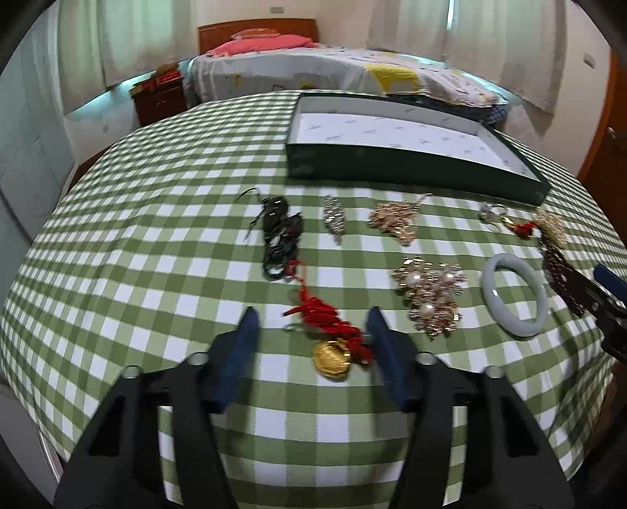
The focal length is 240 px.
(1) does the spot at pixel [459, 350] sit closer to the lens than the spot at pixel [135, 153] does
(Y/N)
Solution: Y.
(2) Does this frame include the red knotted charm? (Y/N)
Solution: Y.
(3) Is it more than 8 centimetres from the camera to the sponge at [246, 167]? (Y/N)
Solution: There isn't a sponge in this view.
